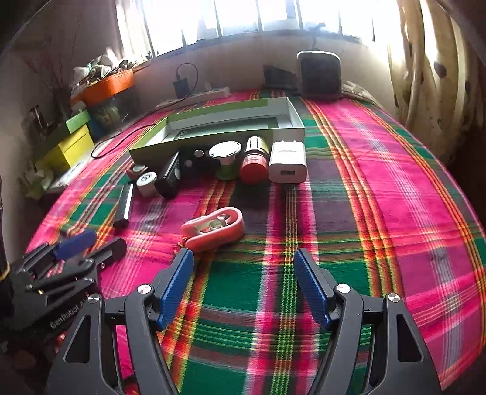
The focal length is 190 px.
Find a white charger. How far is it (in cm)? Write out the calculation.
Pixel: (287, 167)
Endpoints: (269, 162), (306, 162)
Apparent size = 306 - 269 = 37 px
True size ≈ 3.1 cm
Depth = focal length × true size / apparent size = 190 × 3.1 / 37 = 15.9 cm
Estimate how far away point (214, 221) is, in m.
0.14
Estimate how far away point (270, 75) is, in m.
0.51
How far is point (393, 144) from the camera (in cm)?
21.5
